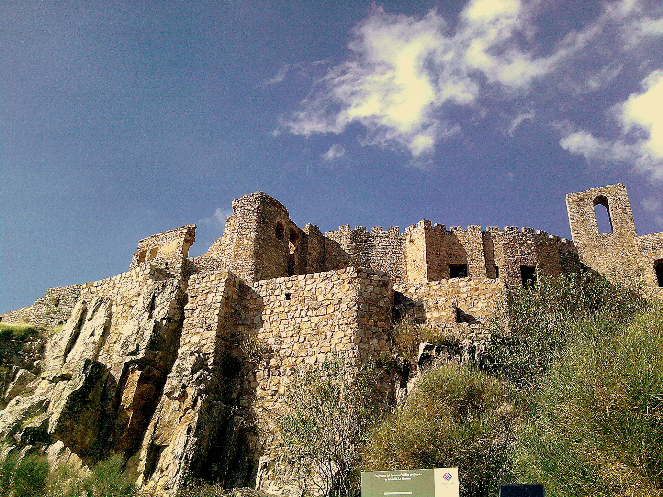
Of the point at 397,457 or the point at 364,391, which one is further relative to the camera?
the point at 364,391

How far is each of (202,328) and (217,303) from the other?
2.87ft

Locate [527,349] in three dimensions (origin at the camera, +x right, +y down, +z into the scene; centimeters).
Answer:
(531, 275, 1373)

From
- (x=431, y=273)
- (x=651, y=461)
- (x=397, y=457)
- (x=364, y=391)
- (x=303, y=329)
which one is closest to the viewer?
(x=651, y=461)

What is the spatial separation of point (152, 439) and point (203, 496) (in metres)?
2.69

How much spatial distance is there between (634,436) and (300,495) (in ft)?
23.4

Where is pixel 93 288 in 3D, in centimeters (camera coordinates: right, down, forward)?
(-942, 159, 2000)

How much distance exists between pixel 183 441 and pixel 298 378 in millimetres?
3276

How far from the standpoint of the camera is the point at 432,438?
1047 cm

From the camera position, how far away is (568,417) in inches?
390

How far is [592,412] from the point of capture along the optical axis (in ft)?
31.1

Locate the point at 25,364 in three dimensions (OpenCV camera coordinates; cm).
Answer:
(-1179, 448, 1952)

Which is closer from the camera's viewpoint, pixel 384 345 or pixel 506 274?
pixel 384 345

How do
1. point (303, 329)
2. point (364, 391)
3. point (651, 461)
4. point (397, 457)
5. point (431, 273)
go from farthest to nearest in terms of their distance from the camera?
point (431, 273) > point (303, 329) > point (364, 391) > point (397, 457) > point (651, 461)

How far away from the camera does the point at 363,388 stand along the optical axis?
488 inches

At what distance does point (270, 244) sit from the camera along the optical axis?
22328mm

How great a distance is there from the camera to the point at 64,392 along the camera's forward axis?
14.7m

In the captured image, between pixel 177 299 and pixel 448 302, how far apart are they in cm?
874

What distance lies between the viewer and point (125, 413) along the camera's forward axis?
47.1 feet

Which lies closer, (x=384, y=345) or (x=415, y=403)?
(x=415, y=403)

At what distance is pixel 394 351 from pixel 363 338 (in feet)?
3.05

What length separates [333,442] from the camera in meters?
11.7

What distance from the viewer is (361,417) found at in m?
12.2
